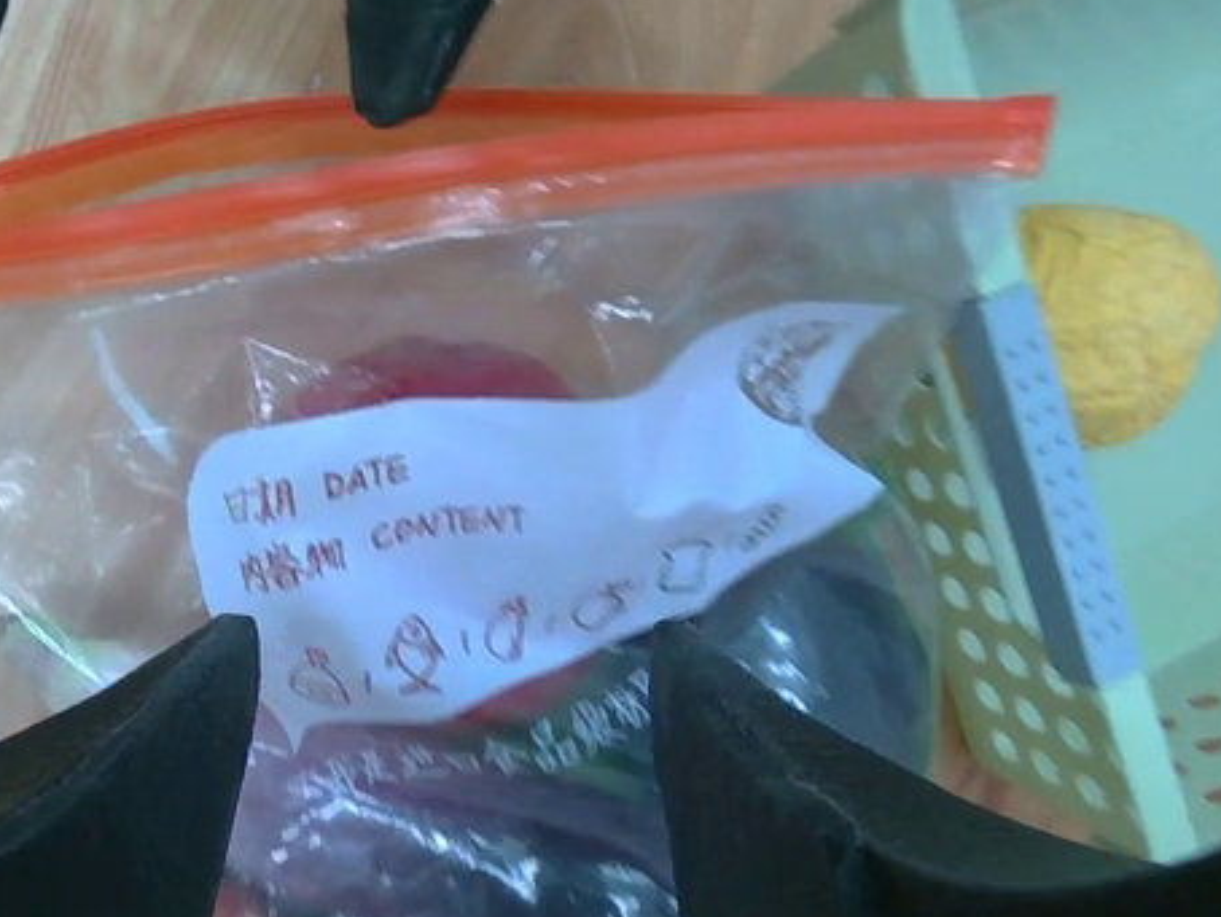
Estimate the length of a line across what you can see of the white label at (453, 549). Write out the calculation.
True size ~ 11.2 cm
Edge pixels: (209, 606), (843, 459)
Apparent size = sqrt((843 - 209)**2 + (606 - 459)**2) = 651 px
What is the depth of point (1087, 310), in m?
0.226
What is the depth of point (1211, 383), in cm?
29.7
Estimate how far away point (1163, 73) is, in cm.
28.4
